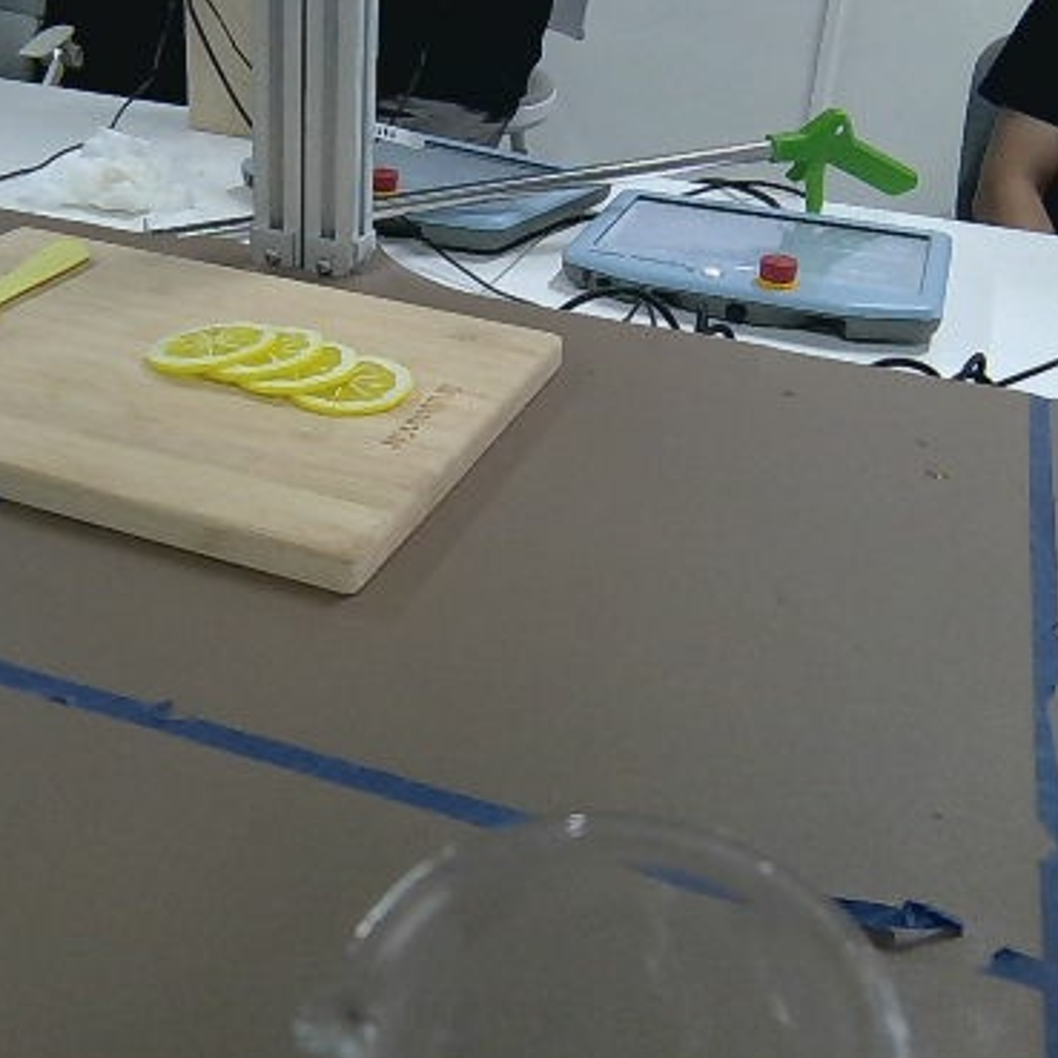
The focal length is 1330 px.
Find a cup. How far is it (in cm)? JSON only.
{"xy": [583, 979], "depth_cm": 33.7}
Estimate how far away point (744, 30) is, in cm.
247.4
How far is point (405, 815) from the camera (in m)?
0.382
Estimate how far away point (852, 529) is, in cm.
54.7
